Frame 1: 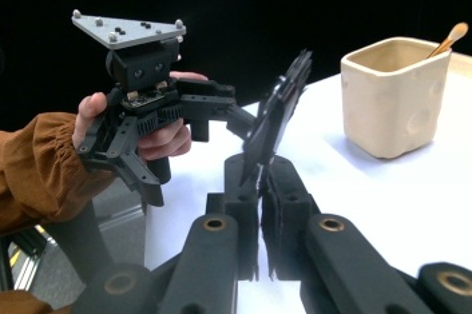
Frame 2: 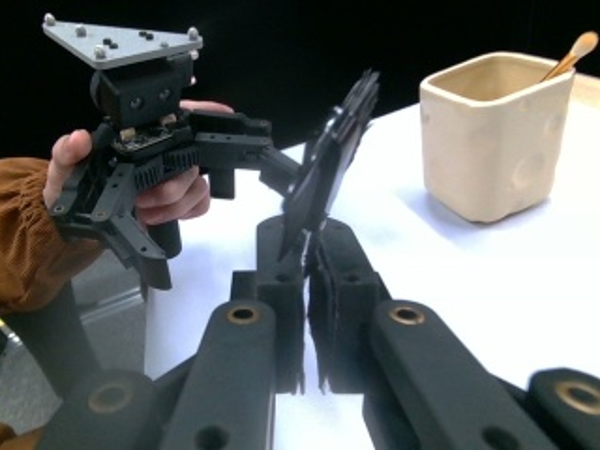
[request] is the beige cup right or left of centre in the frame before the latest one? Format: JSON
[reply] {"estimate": "right"}
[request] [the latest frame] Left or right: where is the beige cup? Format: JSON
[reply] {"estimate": "right"}
